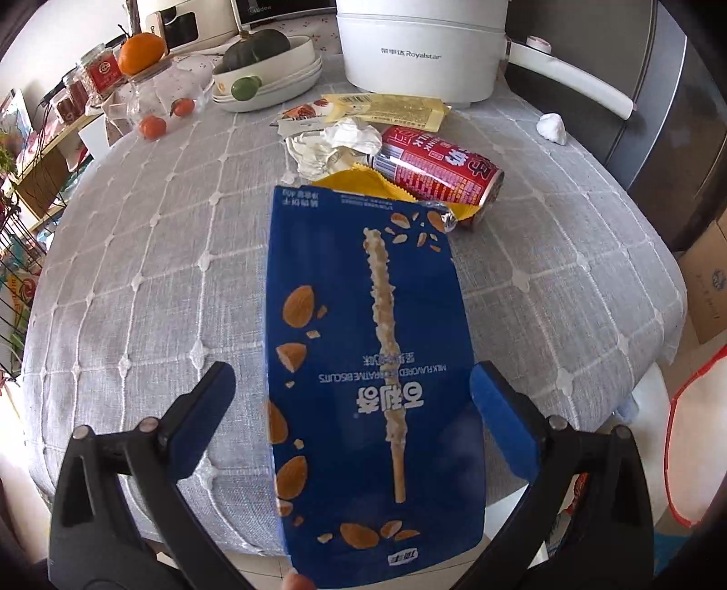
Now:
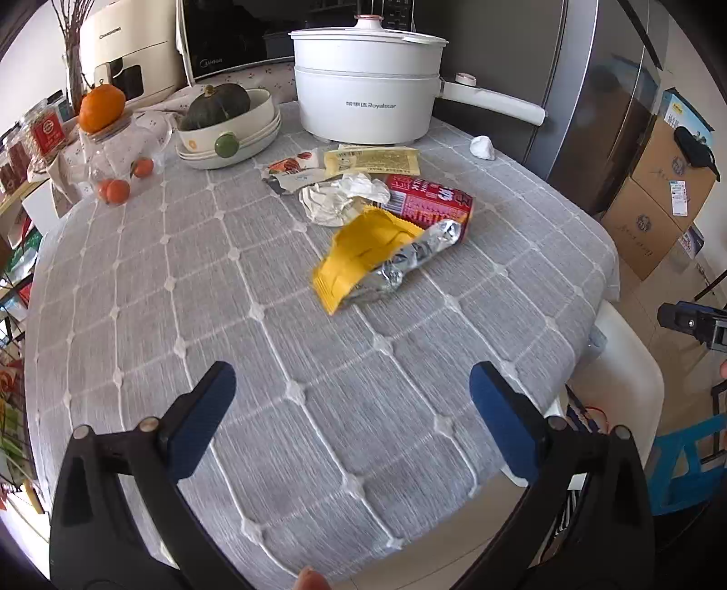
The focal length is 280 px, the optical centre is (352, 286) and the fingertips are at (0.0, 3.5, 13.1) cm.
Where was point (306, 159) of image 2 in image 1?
[323, 106]
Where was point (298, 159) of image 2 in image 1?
[314, 106]
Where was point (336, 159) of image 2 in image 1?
[344, 105]
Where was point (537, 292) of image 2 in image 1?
[562, 328]
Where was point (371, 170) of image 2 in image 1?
[375, 120]
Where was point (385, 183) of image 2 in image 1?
[380, 133]
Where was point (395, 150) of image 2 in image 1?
[417, 100]
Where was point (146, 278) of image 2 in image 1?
[143, 212]
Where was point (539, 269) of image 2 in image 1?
[579, 296]
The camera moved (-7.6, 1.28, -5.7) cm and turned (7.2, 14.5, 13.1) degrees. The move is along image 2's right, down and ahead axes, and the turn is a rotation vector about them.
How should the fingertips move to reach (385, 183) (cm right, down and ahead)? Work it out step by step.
Same point in image 1: (380, 133)
Lens distortion: significant, but it mostly cancels in the depth
With the camera's turn undone = (380, 133) rotated by (-7.2, -14.5, -13.1) degrees = (279, 179)
Parallax in x = 279 - 385 = -106 px
Pixels from centre = 279 - 352 = -73 px
Depth = (focal length · move right - pixels from centre · move ahead) / parallax = (280 · (-7.6) - (-73) · (-5.7)) / (-106) = (-2128 - 416.1) / (-106) = -2544.1 / (-106) = 24.0 cm
Right of the camera ≈ 3.0 cm
Down from the camera ≈ -9.4 cm
Offset = (right, down, depth) - fingertips = (3.0, -9.4, 24.0) - (0.0, 3.5, 13.1) = (3.0, -12.9, 10.9) cm
Would closing now pinch that exact spot? no
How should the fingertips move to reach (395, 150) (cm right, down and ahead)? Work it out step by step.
Same point in image 1: (417, 100)
Lens distortion: significant, but it mostly cancels in the depth
With the camera's turn undone = (417, 100) rotated by (-7.2, -14.5, -13.1) degrees = (307, 147)
Parallax in x = 307 - 395 = -88 px
Pixels from centre = 307 - 352 = -45 px
Depth = (focal length · move right - pixels from centre · move ahead) / parallax = (280 · (-7.6) - (-45) · (-5.7)) / (-88) = (-2128 - 256.5) / (-88) = -2384.5 / (-88) = 27.1 cm
Right of the camera ≈ 4.6 cm
Down from the camera ≈ -14.5 cm
Offset = (right, down, depth) - fingertips = (4.6, -14.5, 27.1) - (0.0, 3.5, 13.1) = (4.6, -18.0, 14.0) cm
Would closing now pinch that exact spot? no
